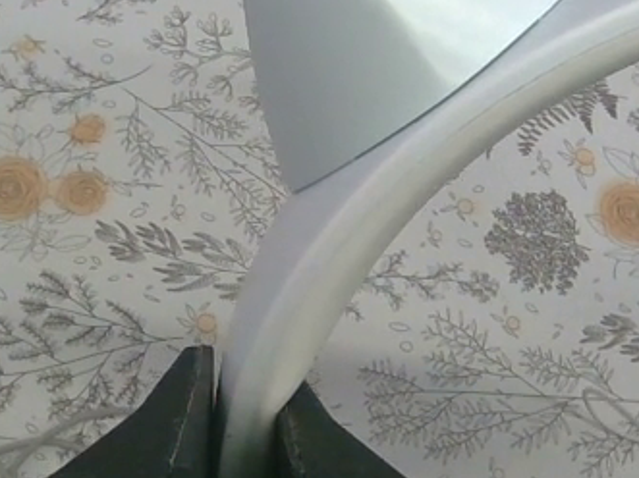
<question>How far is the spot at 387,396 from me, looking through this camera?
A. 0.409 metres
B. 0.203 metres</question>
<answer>A. 0.409 metres</answer>
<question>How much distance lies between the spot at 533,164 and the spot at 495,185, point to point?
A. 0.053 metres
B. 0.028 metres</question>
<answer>B. 0.028 metres</answer>
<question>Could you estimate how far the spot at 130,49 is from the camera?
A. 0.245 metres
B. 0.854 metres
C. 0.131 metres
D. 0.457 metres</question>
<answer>D. 0.457 metres</answer>
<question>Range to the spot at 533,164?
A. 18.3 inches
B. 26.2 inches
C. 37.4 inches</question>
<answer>A. 18.3 inches</answer>
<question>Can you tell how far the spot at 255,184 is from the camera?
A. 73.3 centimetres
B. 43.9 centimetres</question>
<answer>B. 43.9 centimetres</answer>
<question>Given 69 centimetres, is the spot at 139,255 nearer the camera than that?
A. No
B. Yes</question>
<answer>B. Yes</answer>
